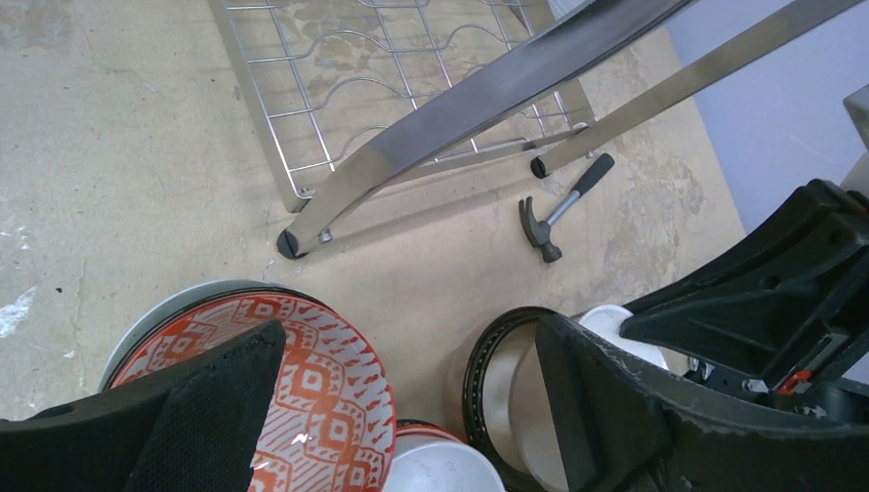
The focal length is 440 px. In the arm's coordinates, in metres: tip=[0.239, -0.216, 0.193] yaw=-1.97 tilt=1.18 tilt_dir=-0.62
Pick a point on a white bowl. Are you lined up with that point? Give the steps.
White bowl: pixel (439, 465)
Where the gripper would land if lowered straight down: (348, 342)
Gap right in the picture ≈ 0.066 m
Gap up in the picture ≈ -0.063 m
Picture right, in the arm's axes = (cos(yaw), sin(yaw)) = (cos(-1.97), sin(-1.97)) = (-0.389, -0.921)
Picture up, in the arm's axes = (-sin(yaw), cos(yaw)) = (0.921, -0.389)
Move = gap right × picture right + gap up × picture up = 0.066 × (-0.389, -0.921) + (-0.063) × (0.921, -0.389) = (-0.084, -0.036) m
New position = tip + move = (0.239, -0.216) + (-0.084, -0.036) = (0.155, -0.252) m
Length of the move = √((-0.084)² + (-0.036)²) = 0.091 m
Lined up (within 0.02 m)? 0.091 ≥ 0.02, so no
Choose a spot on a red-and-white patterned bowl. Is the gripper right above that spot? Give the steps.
Red-and-white patterned bowl: pixel (327, 438)
Where the gripper would land if lowered straight down: (348, 342)
Gap right in the picture ≈ 0.002 m
Gap up in the picture ≈ -0.046 m
Picture right, in the arm's axes = (cos(yaw), sin(yaw)) = (cos(-1.97), sin(-1.97)) = (-0.389, -0.921)
Picture up, in the arm's axes = (-sin(yaw), cos(yaw)) = (0.921, -0.389)
Move = gap right × picture right + gap up × picture up = 0.002 × (-0.389, -0.921) + (-0.046) × (0.921, -0.389) = (-0.043, 0.016) m
New position = tip + move = (0.239, -0.216) + (-0.043, 0.016) = (0.196, -0.200) m
Length of the move = √((-0.043)² + 0.016²) = 0.046 m
Lined up (within 0.02 m)? 0.046 ≥ 0.02, so no
